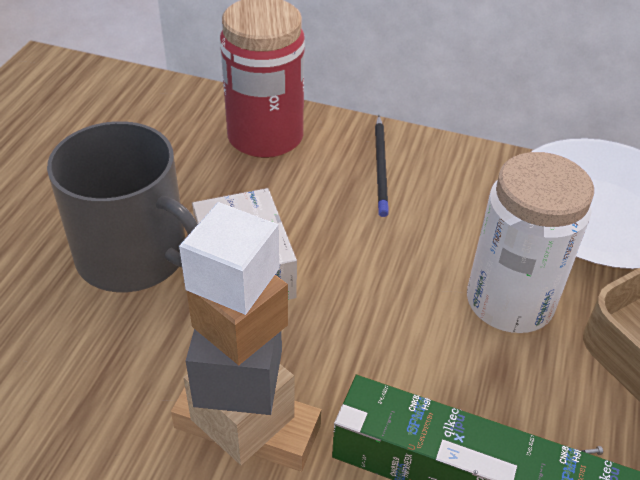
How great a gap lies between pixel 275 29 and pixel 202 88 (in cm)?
18.3

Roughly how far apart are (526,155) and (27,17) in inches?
80.68

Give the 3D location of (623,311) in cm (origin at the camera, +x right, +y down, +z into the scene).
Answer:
(23.5, 5.5, 61.1)

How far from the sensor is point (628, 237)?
2.187ft

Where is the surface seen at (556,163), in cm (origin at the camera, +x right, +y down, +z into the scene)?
(16.2, -5.2, 53.9)

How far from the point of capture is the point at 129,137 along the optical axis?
617mm

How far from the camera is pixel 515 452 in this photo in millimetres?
478

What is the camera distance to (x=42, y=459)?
51.5 cm

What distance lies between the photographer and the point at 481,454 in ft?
1.56

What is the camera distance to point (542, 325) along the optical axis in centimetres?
59.2

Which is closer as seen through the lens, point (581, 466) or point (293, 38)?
point (581, 466)

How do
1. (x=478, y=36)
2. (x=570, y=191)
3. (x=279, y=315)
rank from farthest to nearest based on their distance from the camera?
(x=478, y=36) → (x=570, y=191) → (x=279, y=315)

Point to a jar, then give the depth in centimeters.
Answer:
(529, 240), 52.2 centimeters

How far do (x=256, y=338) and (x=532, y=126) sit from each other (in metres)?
0.77

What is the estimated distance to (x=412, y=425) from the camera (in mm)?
489

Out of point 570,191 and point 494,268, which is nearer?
point 570,191

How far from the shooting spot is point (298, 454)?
0.50m

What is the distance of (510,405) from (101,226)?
0.32 metres
